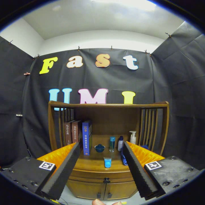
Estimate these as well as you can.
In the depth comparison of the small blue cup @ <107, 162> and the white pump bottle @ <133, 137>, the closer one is the small blue cup.
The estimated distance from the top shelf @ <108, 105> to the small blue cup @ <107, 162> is 36.6cm.
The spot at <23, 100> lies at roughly 98.1cm from the camera.
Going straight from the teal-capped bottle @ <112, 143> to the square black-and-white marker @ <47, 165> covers 60.2cm.
